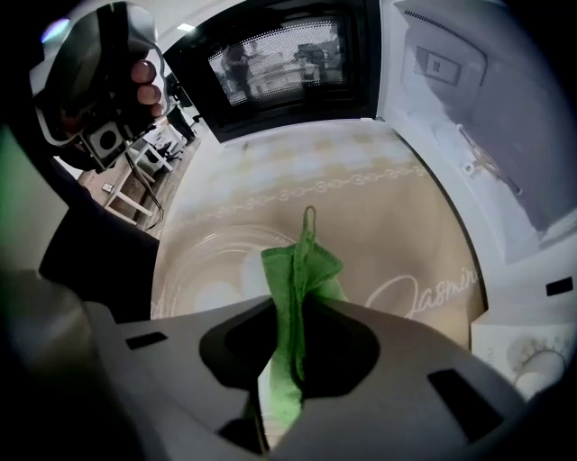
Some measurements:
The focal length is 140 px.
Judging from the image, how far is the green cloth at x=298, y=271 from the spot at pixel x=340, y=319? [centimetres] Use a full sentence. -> The distance separating the green cloth at x=298, y=271 and the spot at pixel x=340, y=319 is roughly 4.3 cm.
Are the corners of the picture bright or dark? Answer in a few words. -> Dark.
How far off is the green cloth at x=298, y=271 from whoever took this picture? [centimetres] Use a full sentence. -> Relative to the camera, the green cloth at x=298, y=271 sits at a depth of 9.8 cm.
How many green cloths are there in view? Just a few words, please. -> Just one.
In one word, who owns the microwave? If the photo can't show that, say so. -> Unknown
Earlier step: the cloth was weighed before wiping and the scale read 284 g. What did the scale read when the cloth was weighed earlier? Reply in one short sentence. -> The scale read 284 g.
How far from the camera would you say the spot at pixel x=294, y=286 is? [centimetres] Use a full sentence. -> The z-distance from the camera to the spot at pixel x=294, y=286 is 9.6 cm.
